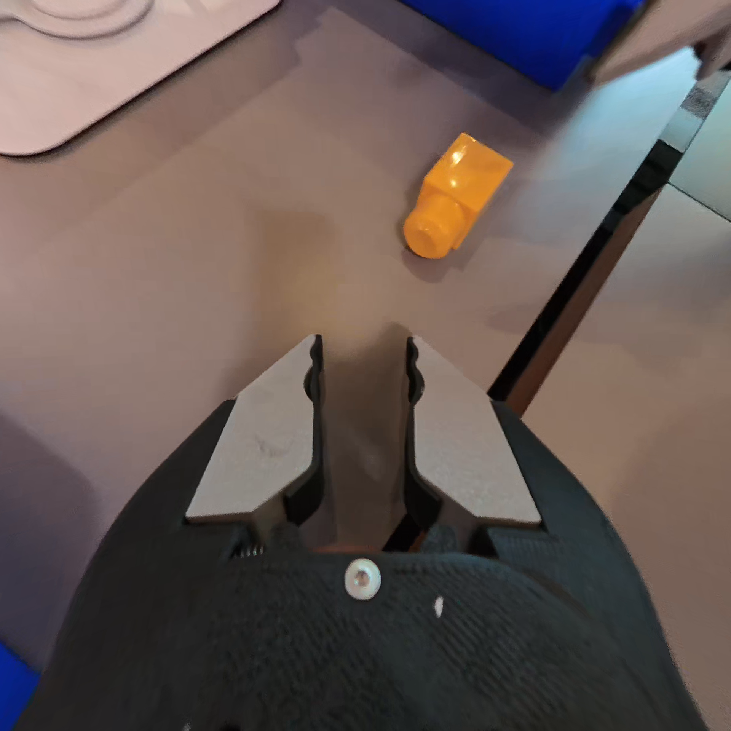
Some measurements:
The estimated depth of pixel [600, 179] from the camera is 199 mm.
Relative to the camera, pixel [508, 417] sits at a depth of 87 mm.
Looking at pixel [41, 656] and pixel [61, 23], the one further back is pixel [61, 23].
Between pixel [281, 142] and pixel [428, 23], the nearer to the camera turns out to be pixel [281, 142].
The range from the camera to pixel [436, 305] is 168 mm.
